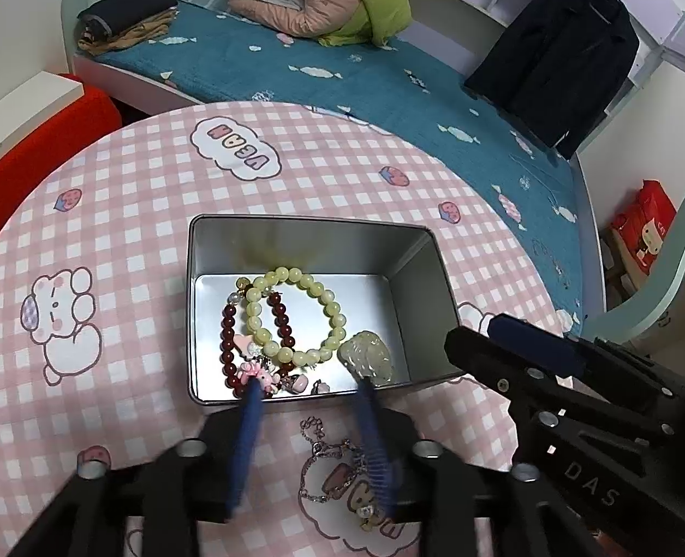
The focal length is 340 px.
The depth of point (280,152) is 29 centimeters.
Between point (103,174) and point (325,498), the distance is 30 centimeters.
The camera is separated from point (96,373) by 16 centimeters.
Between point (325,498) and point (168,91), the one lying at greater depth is point (168,91).
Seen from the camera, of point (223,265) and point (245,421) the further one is point (223,265).
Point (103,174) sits 22 centimeters from the camera.
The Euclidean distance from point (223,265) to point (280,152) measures 14 centimeters.
